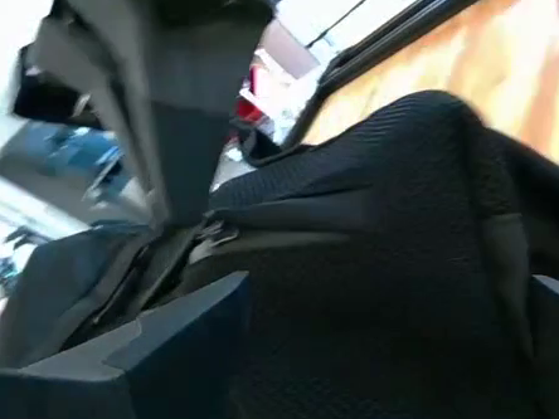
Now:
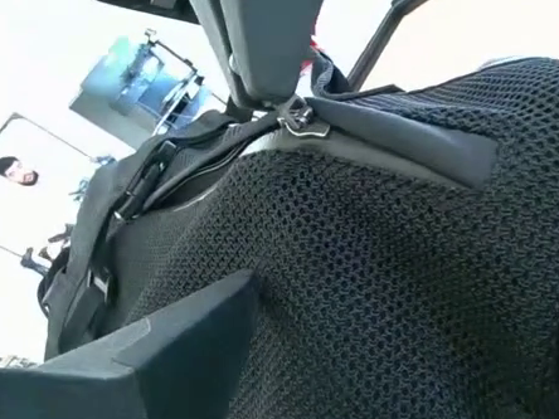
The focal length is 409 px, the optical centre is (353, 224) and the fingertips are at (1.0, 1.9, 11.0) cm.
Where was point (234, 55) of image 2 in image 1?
[154, 191]
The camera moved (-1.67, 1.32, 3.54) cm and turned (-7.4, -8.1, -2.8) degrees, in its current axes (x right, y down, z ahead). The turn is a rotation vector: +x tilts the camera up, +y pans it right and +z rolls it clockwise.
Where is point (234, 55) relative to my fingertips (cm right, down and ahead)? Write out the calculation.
In image 1: (154, 191)
Lens distortion: small
Without the rotation = (154, 191) rotated by (7.4, 8.1, 2.8) degrees = (221, 132)
Disparity in y = 132 − 55 = 77 px
Pixels from centre = 132 − 224 = -92 px
Depth = (focal length × move down − pixels from centre × move ahead) / disparity = (409 × 1.32 − (-92) × 3.54) / 77 = (539.88 − (-325.68)) / 77 = 865.56 / 77 = 11.2 cm
Right of the camera = (x − centre x) × depth / focal length = (234 − 353) × 11.2 / 409 = -3.3 cm
Down from the camera = (y − centre y) × depth / focal length = (55 − 224) × 11.2 / 409 = -4.6 cm
From the fingertips = (right, down, depth) − fingertips = (-3.3, -4.6, 11.2) − (1.0, 1.9, 11.0) = (-4.3, -6.5, 0.2) cm
Would closing now pinch that exact spot? no
